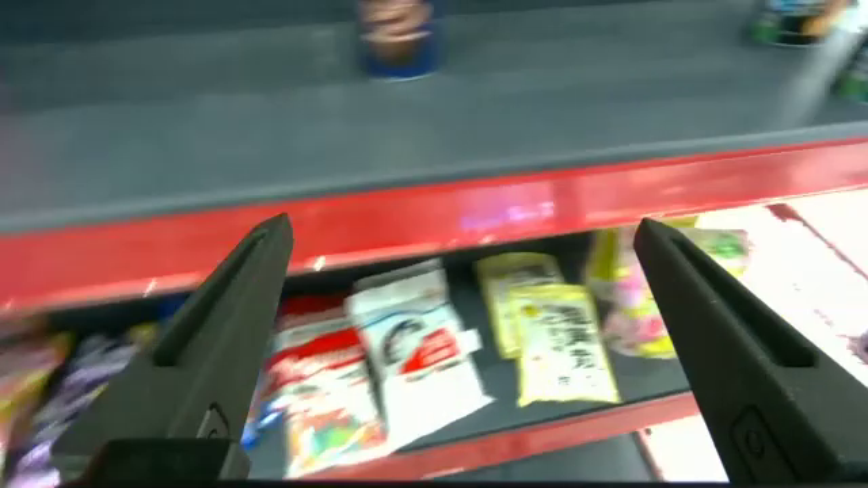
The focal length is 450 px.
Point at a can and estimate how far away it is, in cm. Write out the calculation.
Pixel: (399, 42)
Endpoints: (361, 39), (437, 39)
Span in the image = 437 - 361 = 76 px
Real span ~ 6.1 cm
Depth = focal length * real span / span in the image = 450 * 6.1 / 76 = 36.1 cm
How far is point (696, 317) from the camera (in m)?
0.10
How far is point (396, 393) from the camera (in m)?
0.58
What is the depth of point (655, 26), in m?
0.46
